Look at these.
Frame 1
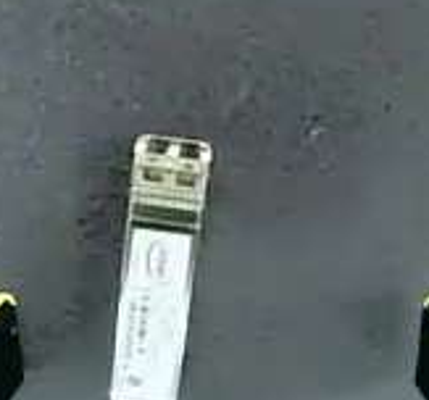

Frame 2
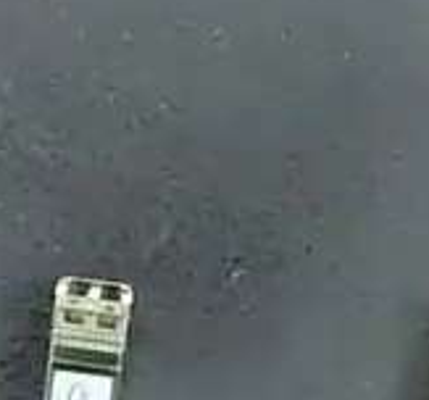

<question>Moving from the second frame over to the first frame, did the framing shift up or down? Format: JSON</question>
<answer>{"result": "down"}</answer>
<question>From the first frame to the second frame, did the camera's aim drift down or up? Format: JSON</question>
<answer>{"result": "up"}</answer>
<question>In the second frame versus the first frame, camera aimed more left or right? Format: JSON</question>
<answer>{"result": "right"}</answer>
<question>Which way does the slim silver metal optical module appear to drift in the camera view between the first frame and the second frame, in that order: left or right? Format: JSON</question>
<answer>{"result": "left"}</answer>
